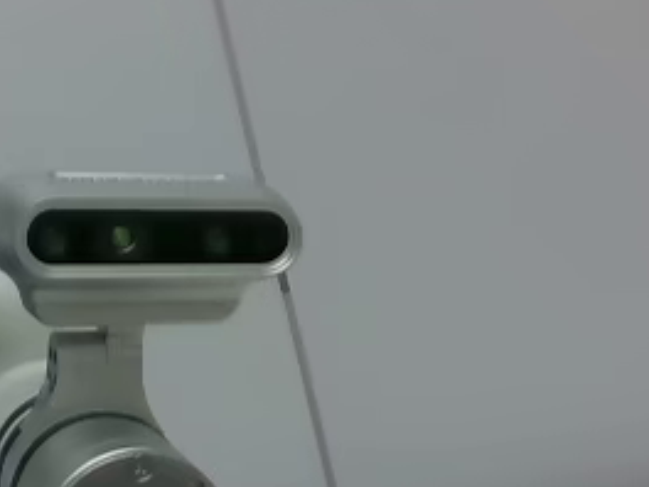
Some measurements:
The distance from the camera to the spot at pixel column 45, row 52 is 81.4 centimetres.
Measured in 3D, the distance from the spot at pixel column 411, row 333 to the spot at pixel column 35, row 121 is 24.7 centimetres.
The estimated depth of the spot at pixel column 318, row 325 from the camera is 85.7 centimetres.
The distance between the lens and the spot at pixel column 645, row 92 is 89.7 centimetres.
